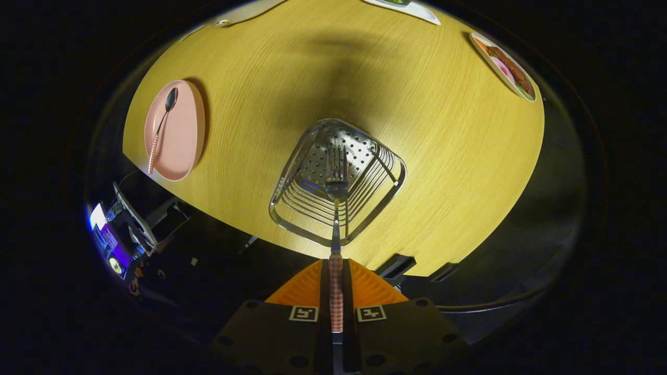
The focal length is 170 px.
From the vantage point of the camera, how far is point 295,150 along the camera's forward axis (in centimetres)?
19.8

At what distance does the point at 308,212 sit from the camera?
0.253 metres

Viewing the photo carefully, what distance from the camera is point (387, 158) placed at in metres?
0.195

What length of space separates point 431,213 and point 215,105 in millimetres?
383

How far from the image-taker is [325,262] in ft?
0.430

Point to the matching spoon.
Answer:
(171, 100)

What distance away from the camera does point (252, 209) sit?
26.0cm

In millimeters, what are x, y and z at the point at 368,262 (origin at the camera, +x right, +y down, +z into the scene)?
(62, 153, 305)

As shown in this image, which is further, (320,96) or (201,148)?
(201,148)

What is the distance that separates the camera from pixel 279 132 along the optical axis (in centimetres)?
19.4

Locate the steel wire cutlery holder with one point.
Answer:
(292, 208)

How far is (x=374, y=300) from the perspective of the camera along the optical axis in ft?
0.255

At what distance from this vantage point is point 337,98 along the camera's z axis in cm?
16.9

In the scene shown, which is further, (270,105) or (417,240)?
(417,240)

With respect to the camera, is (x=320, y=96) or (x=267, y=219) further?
(x=267, y=219)

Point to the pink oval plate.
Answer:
[185,140]

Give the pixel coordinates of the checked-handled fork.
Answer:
[336,208]

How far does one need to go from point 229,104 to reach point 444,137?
11.65 inches

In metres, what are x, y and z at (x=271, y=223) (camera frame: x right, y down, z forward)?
(-0.111, 0.057, 0.271)

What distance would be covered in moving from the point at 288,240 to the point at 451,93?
371 mm

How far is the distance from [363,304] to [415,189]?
0.622 feet
